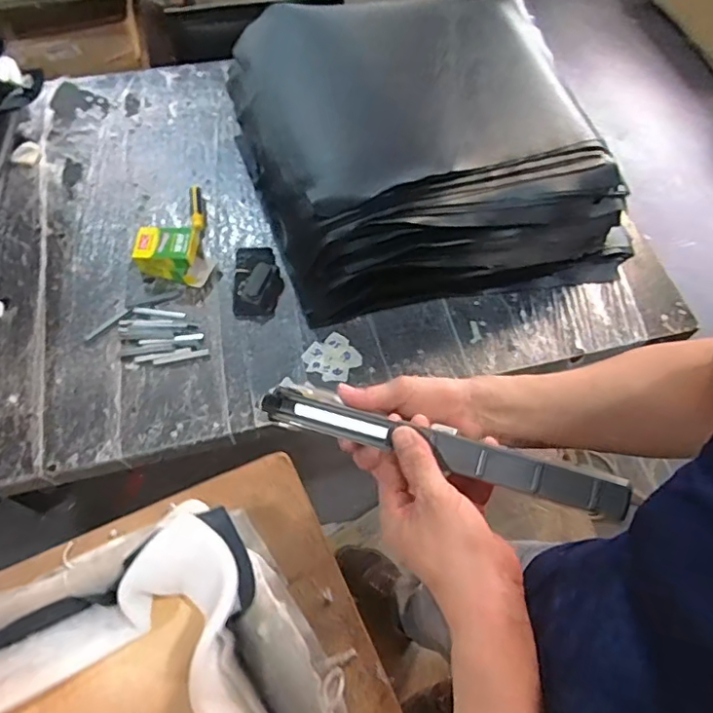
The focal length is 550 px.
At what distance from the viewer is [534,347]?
1060 mm

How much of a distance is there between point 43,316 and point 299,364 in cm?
51.1

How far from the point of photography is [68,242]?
1.164m

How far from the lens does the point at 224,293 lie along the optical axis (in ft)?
3.655

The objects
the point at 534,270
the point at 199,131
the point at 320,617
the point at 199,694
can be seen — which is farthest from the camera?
the point at 199,131

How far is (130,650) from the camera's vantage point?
0.518m

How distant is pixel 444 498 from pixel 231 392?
690mm

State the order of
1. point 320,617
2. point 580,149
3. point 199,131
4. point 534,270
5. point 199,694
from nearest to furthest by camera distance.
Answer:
point 199,694, point 320,617, point 580,149, point 534,270, point 199,131

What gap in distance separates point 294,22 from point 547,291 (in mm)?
743

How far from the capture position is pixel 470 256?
962 millimetres

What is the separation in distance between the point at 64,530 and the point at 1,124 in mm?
1096

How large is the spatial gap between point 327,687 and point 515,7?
1249 millimetres

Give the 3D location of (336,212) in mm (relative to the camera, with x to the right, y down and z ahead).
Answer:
(-32, -233, 893)

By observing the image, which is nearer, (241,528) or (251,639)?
(251,639)

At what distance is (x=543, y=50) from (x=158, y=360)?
987 mm

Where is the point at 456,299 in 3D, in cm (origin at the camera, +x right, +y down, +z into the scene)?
(20.2, -11.5, 110.7)

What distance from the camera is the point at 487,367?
104.3 centimetres

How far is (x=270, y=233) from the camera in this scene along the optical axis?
1193mm

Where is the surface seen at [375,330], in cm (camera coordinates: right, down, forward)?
(3.7, -5.1, 107.0)

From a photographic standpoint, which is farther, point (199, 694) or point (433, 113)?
point (433, 113)

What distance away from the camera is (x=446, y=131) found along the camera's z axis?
1.003 m

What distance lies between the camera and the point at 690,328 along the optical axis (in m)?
1.072

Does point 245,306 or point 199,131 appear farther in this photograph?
point 199,131
